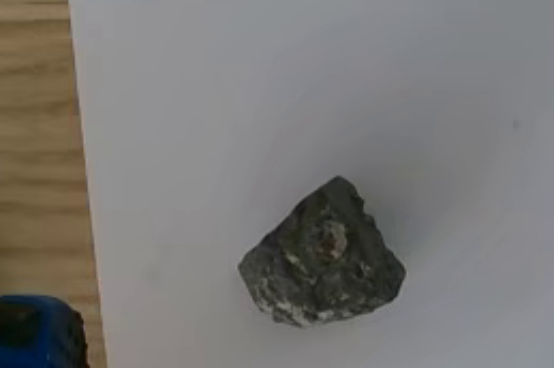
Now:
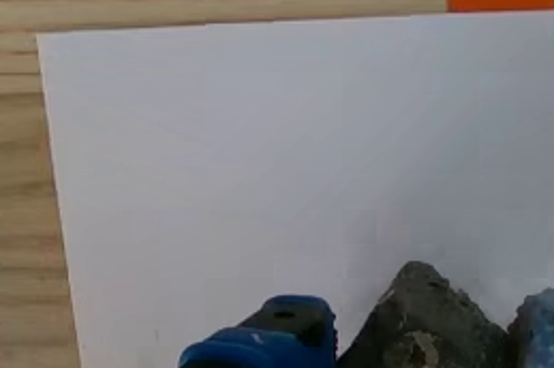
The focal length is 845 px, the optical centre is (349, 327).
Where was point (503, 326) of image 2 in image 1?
moved
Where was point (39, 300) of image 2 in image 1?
[61, 210]
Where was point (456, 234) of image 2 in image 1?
[435, 154]
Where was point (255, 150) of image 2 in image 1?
[258, 76]
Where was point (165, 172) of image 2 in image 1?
[177, 94]
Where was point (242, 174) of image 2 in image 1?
[246, 97]
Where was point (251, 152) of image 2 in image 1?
[254, 77]
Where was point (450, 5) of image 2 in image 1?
out of view
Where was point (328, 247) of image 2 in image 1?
[321, 164]
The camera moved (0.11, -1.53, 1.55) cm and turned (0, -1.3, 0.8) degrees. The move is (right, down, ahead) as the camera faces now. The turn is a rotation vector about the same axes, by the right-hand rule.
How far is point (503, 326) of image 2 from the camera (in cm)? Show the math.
Match in image 1: it moved, so can't triangulate
Estimated depth ≈ 12.9 cm
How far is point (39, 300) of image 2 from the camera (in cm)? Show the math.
Match in image 1: (61, 210)
Lens distortion: small
Without the rotation = (61, 210) rotated by (0, 1.3, -0.8) degrees = (81, 215)
Disparity in y = 215 - 300 = -85 px
Pixels from centre = 215 - 327 = -112 px
Depth = (focal length × move down - pixels from centre × move ahead) / disparity = (845 × (-1.53) - (-112) × 1.55) / (-85) = (-1292.85 - (-173.6)) / (-85) = -1119.25 / (-85) = 13.2 cm
